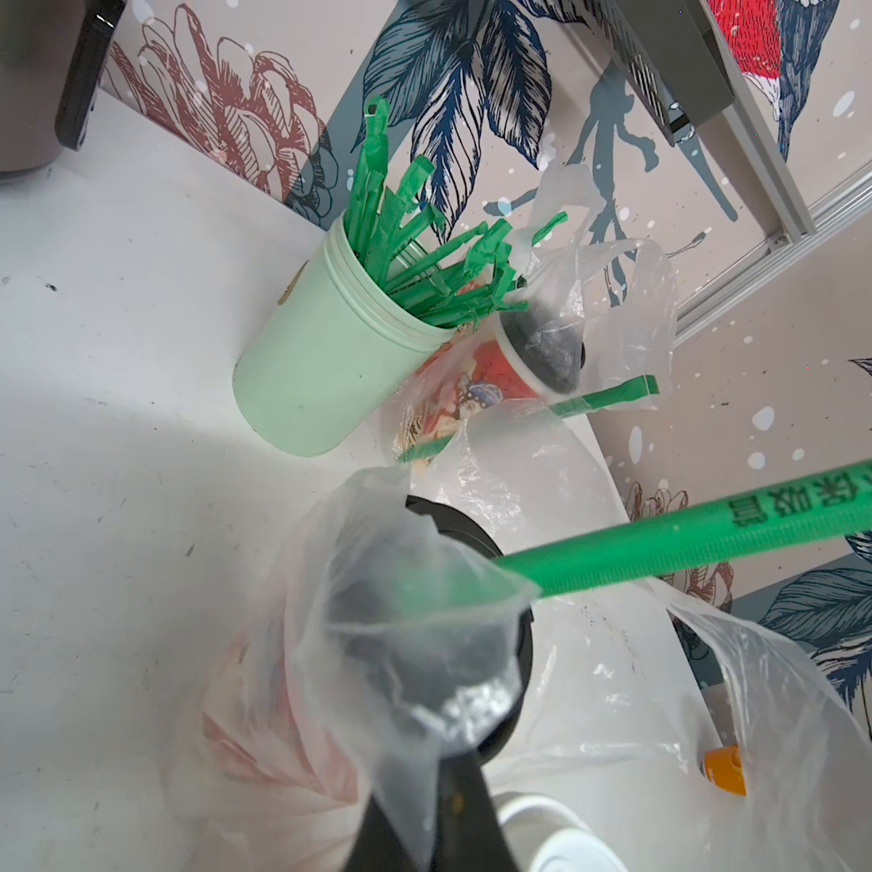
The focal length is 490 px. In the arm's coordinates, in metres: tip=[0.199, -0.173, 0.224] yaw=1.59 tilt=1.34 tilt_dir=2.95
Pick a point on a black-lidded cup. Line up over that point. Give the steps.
Black-lidded cup: pixel (543, 346)
Spot straight below the gripper: (86, 840)
Error right in the image ≈ 0.146 m
Error up in the image ≈ 0.270 m
Image right, in the arm's axes = (cos(yaw), sin(yaw)) = (cos(1.59), sin(1.59)) = (-0.019, 1.000)
Image up, in the arm's axes = (-sin(yaw), cos(yaw)) = (-1.000, -0.019)
Move = error right × image right + error up × image up = 0.146 × (-0.019, 1.000) + 0.270 × (-1.000, -0.019) = (-0.273, 0.141) m
Target = tip + move = (0.199, -0.173) + (-0.273, 0.141) = (-0.074, -0.032) m
Length of the move = √((-0.273)² + 0.141²) = 0.307 m
Lined up before the move (within 0.02 m)? 0.307 ≥ 0.02, so no
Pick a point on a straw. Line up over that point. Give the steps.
Straw: pixel (785, 506)
Spot straight below the gripper: (86, 840)
Error right in the image ≈ 0.035 m
Error up in the image ≈ 0.024 m
Image right, in the arm's axes = (cos(yaw), sin(yaw)) = (cos(1.59), sin(1.59)) = (-0.019, 1.000)
Image up, in the arm's axes = (-sin(yaw), cos(yaw)) = (-1.000, -0.019)
Move = error right × image right + error up × image up = 0.035 × (-0.019, 1.000) + 0.024 × (-1.000, -0.019) = (-0.025, 0.035) m
Target = tip + move = (0.199, -0.173) + (-0.025, 0.035) = (0.174, -0.138) m
Length of the move = √((-0.025)² + 0.035²) = 0.043 m
Lined up before the move (within 0.02 m)? 0.043 ≥ 0.02, so no
